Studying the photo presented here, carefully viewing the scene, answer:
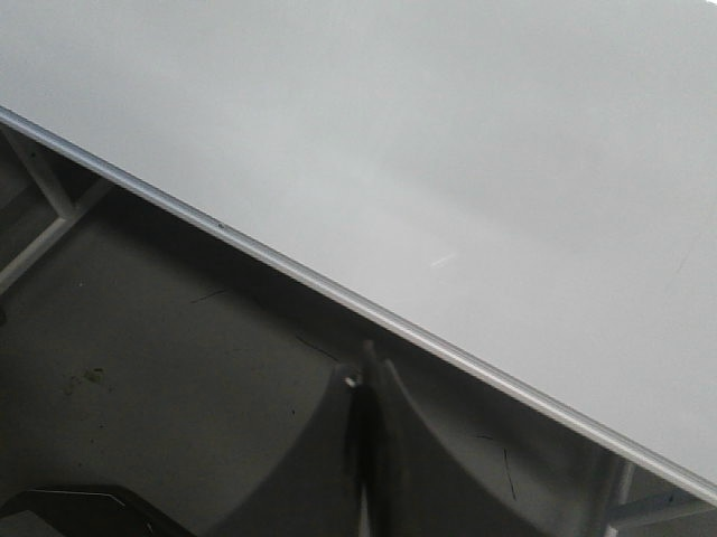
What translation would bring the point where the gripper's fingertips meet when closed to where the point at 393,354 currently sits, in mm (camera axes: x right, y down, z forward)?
(79, 177, 1055)

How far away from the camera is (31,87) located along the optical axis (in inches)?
21.33

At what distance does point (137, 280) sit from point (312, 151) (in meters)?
0.913

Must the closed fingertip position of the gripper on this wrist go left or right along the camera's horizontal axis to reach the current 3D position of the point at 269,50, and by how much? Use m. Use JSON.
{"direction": "left", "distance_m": 0.070}

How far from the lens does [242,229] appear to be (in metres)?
0.508

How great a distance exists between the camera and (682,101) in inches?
13.25

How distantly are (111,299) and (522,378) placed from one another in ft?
3.297

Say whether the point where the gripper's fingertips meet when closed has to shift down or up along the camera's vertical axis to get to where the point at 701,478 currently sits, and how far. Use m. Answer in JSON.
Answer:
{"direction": "down", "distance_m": 0.142}

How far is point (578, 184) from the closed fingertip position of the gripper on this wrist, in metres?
0.312

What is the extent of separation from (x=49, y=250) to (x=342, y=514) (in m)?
1.369

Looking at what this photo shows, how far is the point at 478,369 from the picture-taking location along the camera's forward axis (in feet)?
1.499

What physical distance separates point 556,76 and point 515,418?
0.896 m

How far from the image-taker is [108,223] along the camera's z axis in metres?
1.298

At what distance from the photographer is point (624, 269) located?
0.388 meters

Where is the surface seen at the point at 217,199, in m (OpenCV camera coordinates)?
(-0.126, -0.051, 0.507)

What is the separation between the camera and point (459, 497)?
2.63 inches

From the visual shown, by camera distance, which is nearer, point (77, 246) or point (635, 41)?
point (635, 41)

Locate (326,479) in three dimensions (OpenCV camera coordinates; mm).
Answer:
(-4, 29, 71)

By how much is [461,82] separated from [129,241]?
1.079 metres

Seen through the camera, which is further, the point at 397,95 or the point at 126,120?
the point at 126,120

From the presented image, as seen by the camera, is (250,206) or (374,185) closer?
(374,185)

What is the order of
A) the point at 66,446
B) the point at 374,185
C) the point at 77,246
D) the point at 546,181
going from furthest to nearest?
the point at 77,246, the point at 66,446, the point at 374,185, the point at 546,181

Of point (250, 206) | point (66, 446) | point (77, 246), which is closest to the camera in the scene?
point (250, 206)

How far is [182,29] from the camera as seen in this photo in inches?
17.89

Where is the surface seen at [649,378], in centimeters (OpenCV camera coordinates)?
(21.6, 9.1, 41.0)

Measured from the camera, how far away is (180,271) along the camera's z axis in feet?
4.107

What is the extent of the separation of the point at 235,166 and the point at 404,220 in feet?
0.525
